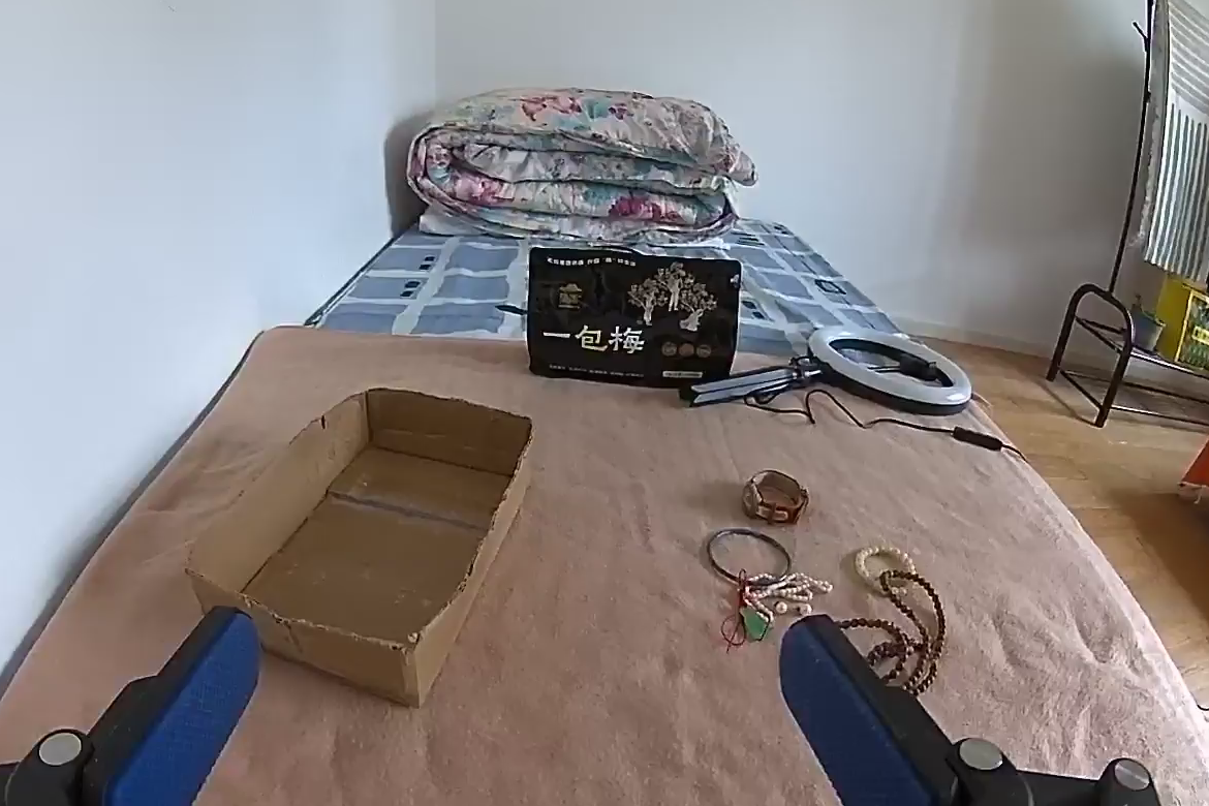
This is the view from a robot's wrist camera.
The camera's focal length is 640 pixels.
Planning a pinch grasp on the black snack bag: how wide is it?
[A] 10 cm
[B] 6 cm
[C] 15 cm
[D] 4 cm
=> C
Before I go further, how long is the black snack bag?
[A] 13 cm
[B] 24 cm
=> B
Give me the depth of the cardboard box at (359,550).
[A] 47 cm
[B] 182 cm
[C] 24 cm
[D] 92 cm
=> A
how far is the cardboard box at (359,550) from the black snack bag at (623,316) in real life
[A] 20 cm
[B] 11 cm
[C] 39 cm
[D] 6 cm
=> C
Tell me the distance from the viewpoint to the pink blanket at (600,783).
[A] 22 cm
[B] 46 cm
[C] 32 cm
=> C
